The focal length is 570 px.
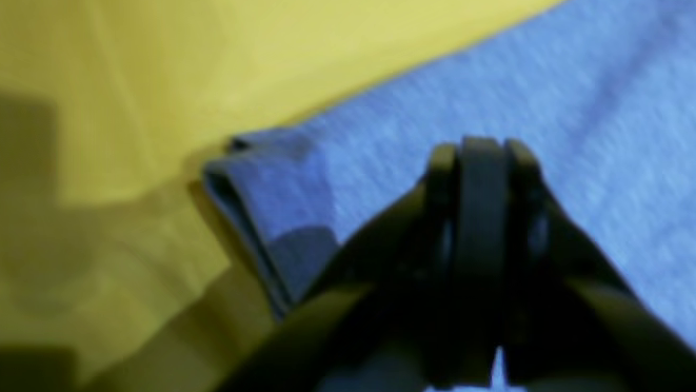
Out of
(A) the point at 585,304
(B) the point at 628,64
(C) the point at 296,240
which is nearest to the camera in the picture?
(A) the point at 585,304

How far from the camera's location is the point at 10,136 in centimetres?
21.2

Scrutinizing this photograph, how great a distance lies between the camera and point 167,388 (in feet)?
0.66

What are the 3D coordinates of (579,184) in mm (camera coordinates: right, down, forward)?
(98, -5, 229)

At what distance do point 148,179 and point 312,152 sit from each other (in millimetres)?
64

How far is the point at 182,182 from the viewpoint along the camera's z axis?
21.8 centimetres

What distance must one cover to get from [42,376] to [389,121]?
135 millimetres

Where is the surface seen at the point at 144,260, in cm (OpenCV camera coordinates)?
(-6.6, 2.2, 21.0)

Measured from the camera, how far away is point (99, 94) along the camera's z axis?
220 mm

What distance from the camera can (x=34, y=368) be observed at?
7.82 inches

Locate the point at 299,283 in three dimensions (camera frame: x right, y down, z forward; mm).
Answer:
(-13, 26, 175)

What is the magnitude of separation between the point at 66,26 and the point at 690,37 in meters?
0.27

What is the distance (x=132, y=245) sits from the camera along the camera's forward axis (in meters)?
0.21

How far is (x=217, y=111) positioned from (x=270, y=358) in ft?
0.55

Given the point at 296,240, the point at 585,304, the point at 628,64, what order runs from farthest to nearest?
the point at 628,64, the point at 296,240, the point at 585,304

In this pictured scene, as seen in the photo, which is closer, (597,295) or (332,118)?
(597,295)

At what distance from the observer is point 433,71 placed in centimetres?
21.9

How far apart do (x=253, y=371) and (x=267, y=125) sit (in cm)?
16.7

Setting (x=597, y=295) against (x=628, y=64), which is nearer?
(x=597, y=295)

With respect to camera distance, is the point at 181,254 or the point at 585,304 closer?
the point at 585,304

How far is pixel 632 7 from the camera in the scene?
27.4 cm

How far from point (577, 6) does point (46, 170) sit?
0.755ft

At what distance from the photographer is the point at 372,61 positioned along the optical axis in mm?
242
